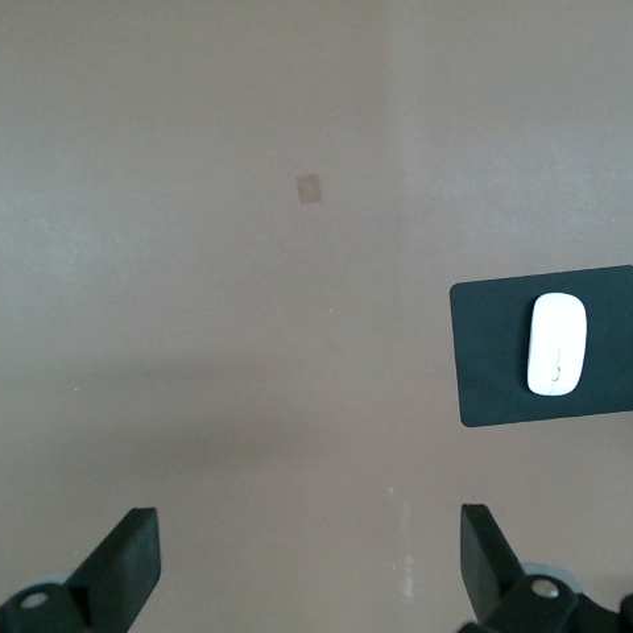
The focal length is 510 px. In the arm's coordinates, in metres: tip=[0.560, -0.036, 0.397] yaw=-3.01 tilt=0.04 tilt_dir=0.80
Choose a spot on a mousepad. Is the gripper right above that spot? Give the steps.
Mousepad: at (491, 310)
Going straight down, the gripper lands at: (346, 337)
Offset right in the picture: about 0.159 m
Offset up in the picture: about 0.027 m
Picture right, in the arm's axes = (cos(yaw), sin(yaw)) = (cos(-3.01), sin(-3.01)) = (-0.991, -0.131)
Picture up, in the arm's axes = (-sin(yaw), cos(yaw)) = (0.131, -0.991)
Move = offset right * picture right + offset up * picture up = 0.159 * (-0.991, -0.131) + 0.027 * (0.131, -0.991) = (-0.154, -0.048) m
Goal = tip + move = (0.560, -0.036) + (-0.154, -0.048) = (0.406, -0.084) m
Length of the move = sqrt((-0.154)^2 + (-0.048)^2) = 0.161 m
Lined up (within 0.02 m)? 0.161 >= 0.02, so no
